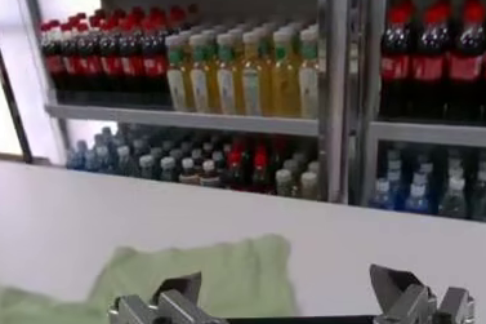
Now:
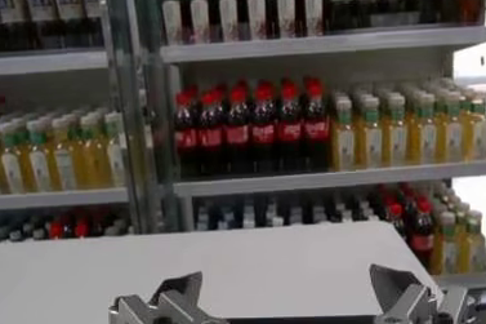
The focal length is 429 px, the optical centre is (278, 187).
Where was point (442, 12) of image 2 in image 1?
out of view
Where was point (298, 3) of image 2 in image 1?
out of view
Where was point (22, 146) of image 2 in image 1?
[210, 62]
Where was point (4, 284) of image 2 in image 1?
[190, 255]
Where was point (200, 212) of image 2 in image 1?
[389, 158]
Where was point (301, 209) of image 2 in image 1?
out of view
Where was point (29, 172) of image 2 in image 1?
[214, 91]
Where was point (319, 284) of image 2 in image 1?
out of view
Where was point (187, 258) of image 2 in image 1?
[436, 268]
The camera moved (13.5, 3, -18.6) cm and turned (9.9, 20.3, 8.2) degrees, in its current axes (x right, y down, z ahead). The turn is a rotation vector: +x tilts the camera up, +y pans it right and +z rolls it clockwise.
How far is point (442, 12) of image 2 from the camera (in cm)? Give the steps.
In image 1: out of view, so can't triangulate
Depth ≈ 112.5 cm
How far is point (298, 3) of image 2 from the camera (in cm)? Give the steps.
In image 1: out of view, so can't triangulate
Depth ≈ 113.0 cm
